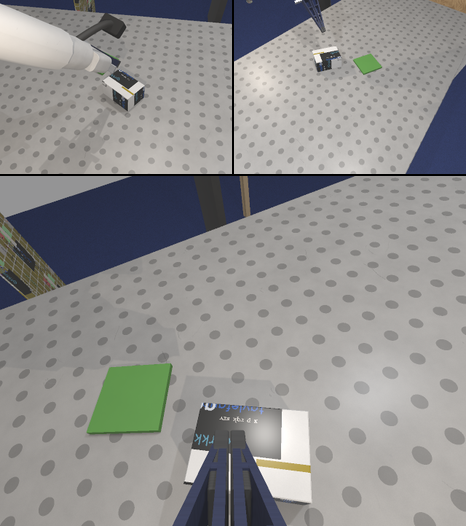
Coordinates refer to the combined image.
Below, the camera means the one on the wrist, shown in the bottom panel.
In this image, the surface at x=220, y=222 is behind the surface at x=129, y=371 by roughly 1.476 m.
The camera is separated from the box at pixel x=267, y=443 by 0.203 m.
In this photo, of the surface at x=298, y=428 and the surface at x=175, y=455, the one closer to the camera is the surface at x=298, y=428.
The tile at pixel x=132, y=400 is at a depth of 0.300 m.
